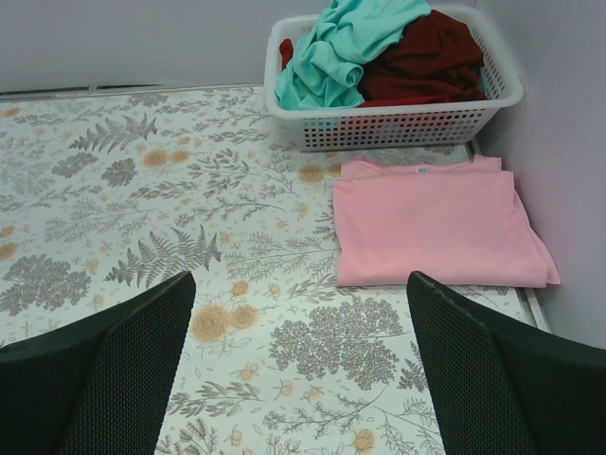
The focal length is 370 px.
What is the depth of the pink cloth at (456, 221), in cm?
47.8
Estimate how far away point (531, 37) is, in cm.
47.4
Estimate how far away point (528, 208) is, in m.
0.49
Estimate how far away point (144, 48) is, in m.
0.69
